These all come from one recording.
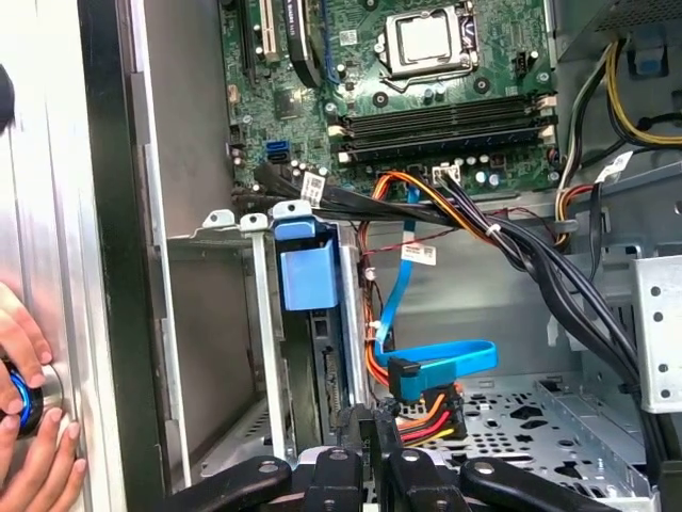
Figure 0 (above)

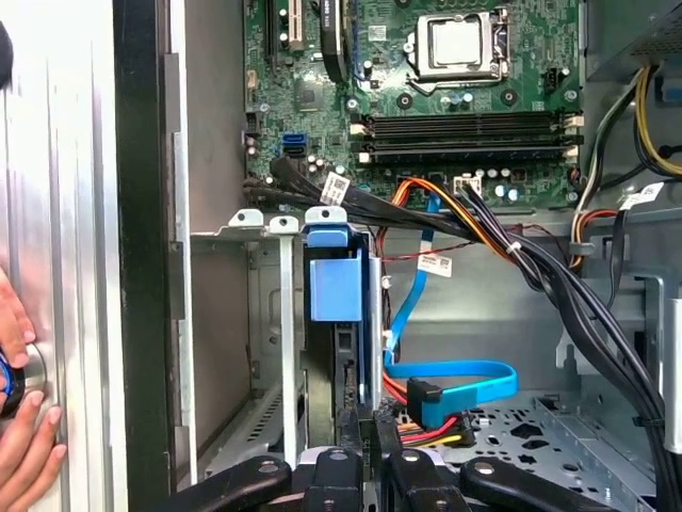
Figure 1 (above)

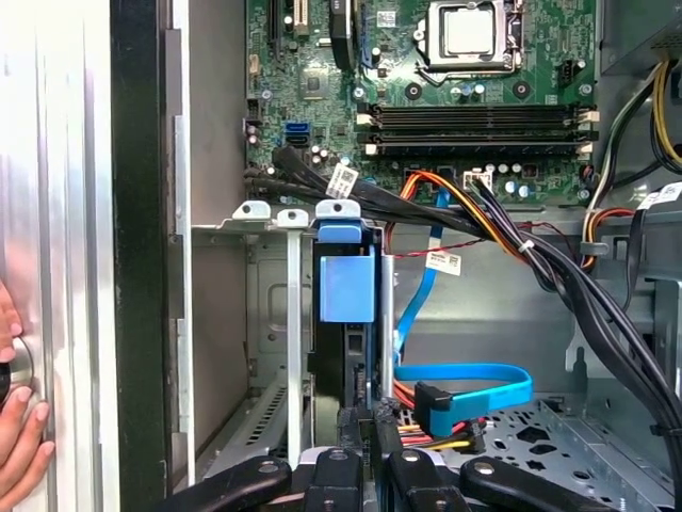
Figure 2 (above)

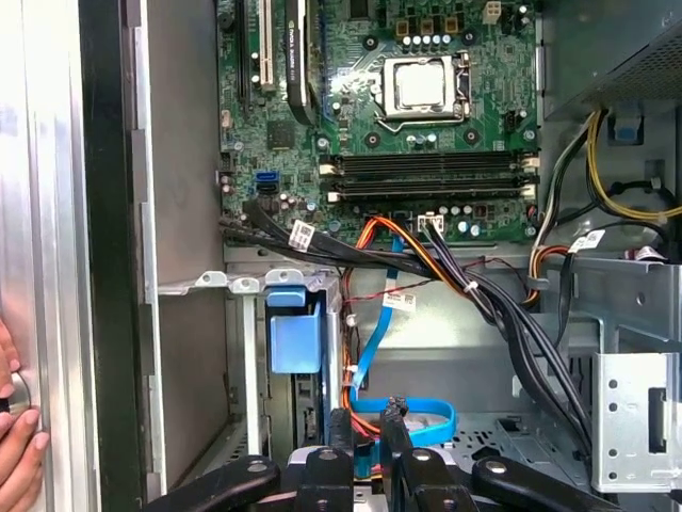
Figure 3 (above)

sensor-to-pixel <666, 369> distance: 0.177 m
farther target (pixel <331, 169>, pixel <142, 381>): pixel <331, 169>
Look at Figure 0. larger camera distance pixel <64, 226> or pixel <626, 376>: pixel <64, 226>
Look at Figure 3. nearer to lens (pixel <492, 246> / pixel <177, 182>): pixel <177, 182>
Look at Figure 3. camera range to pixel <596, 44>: 0.250 m
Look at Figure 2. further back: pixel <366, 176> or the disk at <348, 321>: pixel <366, 176>
